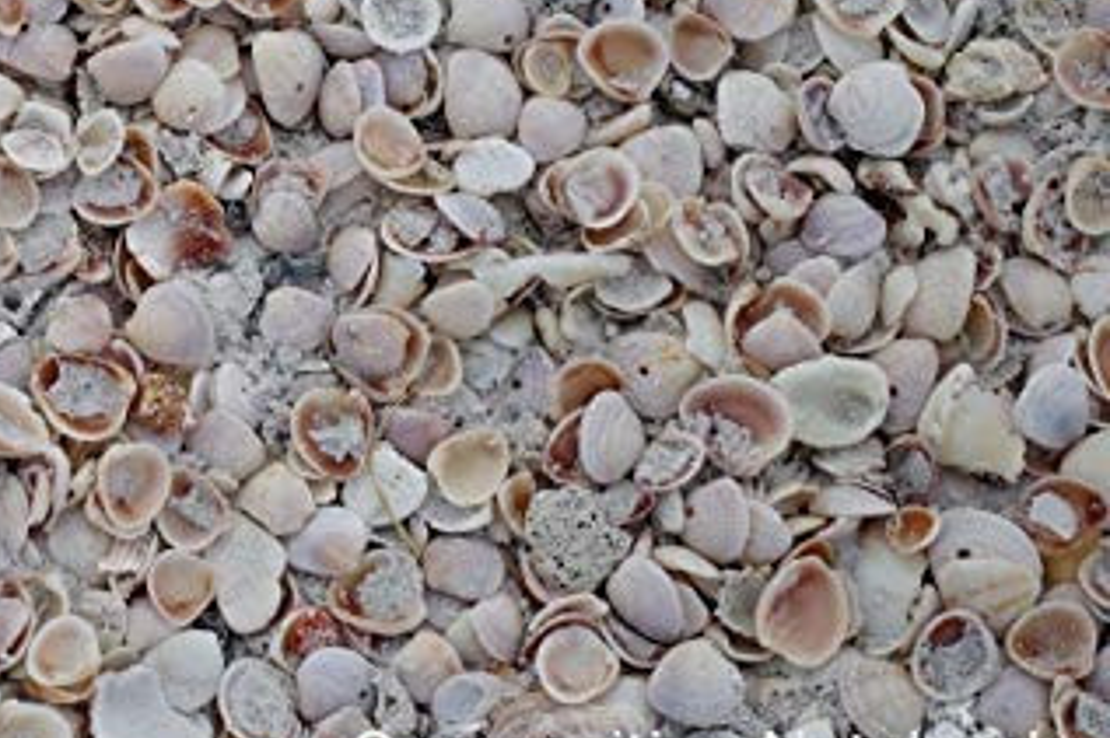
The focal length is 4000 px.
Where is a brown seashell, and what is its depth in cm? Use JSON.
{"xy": [803, 613], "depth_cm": 96.7}
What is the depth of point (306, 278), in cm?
100.2
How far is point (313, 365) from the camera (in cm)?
99.1
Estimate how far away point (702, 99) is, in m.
1.03
